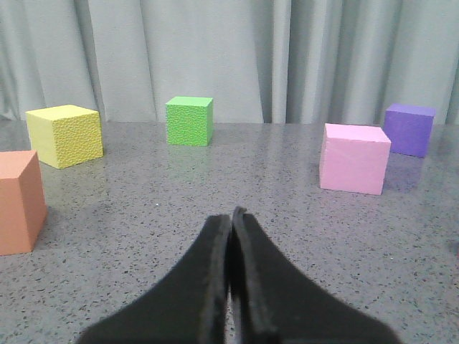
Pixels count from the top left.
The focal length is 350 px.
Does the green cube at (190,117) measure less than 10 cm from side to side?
Yes.
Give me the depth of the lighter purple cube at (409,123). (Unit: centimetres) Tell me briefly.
Depth: 48.9 cm.
